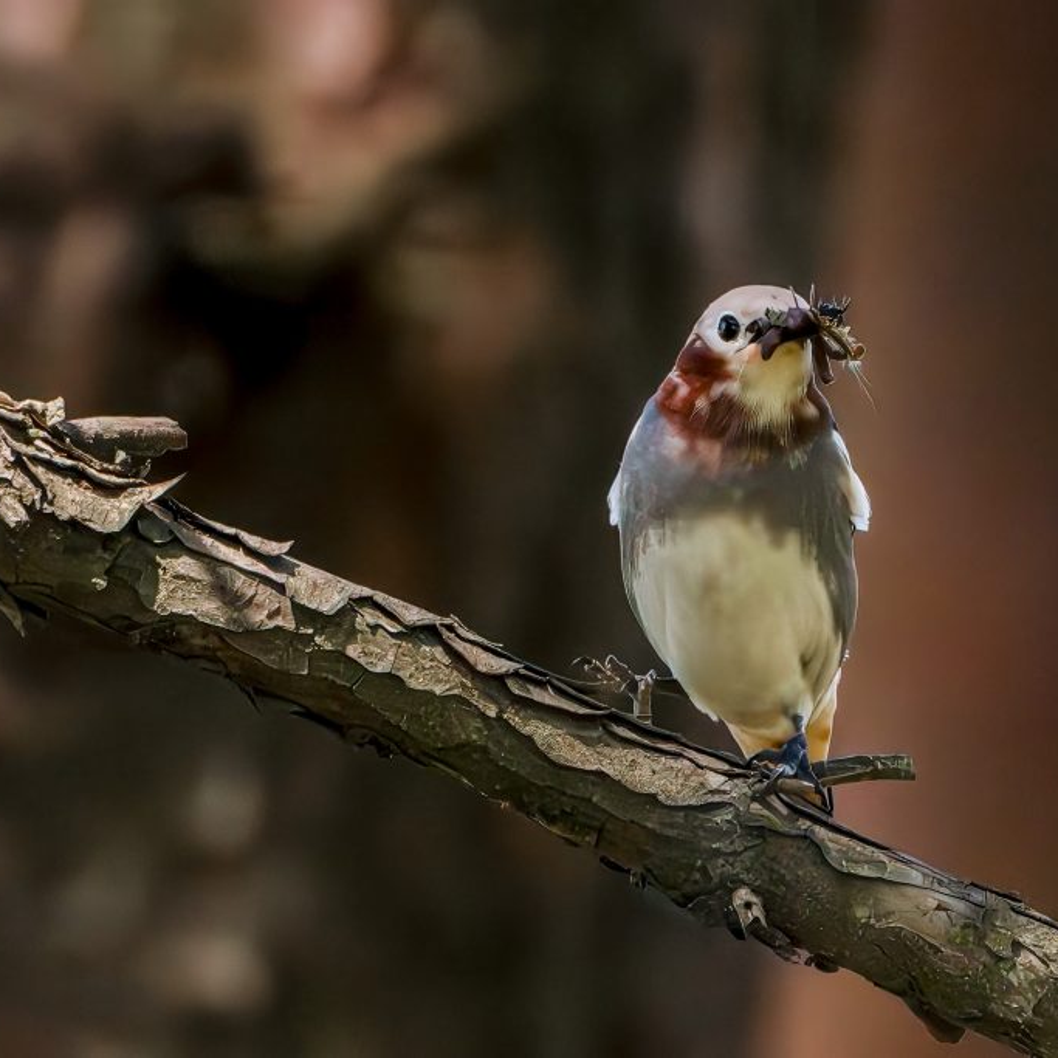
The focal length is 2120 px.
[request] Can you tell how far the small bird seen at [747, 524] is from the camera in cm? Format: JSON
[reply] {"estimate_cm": 51.1}
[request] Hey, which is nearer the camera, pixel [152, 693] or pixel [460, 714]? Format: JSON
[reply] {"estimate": "pixel [460, 714]"}
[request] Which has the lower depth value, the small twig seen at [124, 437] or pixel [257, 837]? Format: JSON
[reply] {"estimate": "small twig seen at [124, 437]"}
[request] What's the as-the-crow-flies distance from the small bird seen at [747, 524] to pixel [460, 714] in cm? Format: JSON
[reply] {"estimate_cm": 10.1}
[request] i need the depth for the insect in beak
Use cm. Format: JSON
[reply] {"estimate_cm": 43.5}
